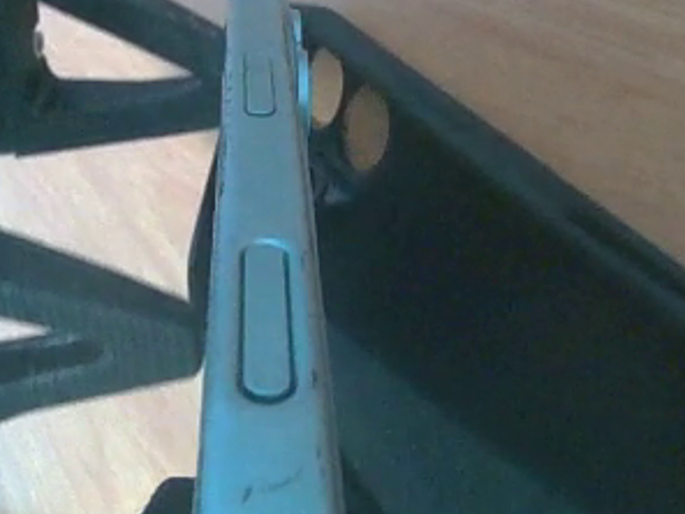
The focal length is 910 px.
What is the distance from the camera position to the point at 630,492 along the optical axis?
0.122 meters

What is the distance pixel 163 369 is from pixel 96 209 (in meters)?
0.153

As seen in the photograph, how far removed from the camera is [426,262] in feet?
0.495

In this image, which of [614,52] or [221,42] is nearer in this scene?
[614,52]

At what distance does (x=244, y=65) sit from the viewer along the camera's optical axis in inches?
4.66

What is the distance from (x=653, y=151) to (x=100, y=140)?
0.132 metres

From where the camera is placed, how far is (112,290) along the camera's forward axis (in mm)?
140

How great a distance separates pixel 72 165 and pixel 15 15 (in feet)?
0.395

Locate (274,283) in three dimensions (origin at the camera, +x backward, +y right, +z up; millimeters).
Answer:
(-84, -6, -2)

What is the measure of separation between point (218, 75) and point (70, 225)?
0.143 meters

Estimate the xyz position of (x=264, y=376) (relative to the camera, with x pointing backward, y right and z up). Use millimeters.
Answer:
(-75, -6, -10)

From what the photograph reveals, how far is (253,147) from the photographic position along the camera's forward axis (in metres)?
0.103

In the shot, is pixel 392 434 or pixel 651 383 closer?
pixel 651 383

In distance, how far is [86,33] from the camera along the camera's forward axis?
296 mm

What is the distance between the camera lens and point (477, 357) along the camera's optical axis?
143 millimetres

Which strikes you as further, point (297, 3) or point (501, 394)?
point (297, 3)

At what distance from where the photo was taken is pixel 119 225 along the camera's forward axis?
271 mm

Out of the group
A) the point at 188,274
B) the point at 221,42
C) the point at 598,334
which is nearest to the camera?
the point at 598,334

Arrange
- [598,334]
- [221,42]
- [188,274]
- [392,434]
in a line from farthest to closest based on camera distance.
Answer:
1. [188,274]
2. [221,42]
3. [392,434]
4. [598,334]

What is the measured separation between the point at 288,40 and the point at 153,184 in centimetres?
13.1

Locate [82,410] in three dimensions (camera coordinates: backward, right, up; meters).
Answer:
(-0.301, -0.087, -0.051)

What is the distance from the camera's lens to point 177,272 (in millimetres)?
237
